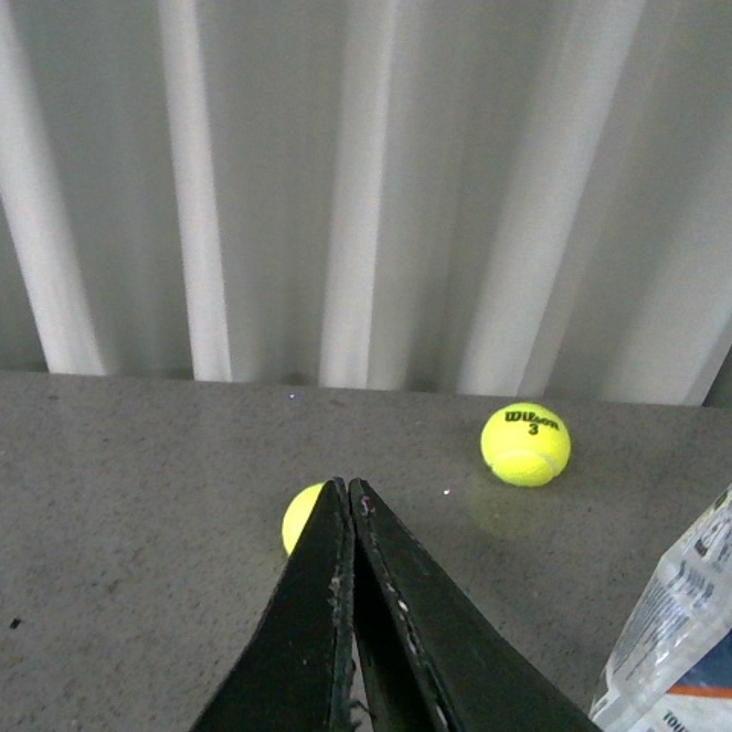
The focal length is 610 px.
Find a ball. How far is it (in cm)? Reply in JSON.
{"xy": [525, 443], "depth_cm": 48.1}
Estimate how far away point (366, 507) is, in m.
0.09
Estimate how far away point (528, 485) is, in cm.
51.2
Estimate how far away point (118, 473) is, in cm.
51.4
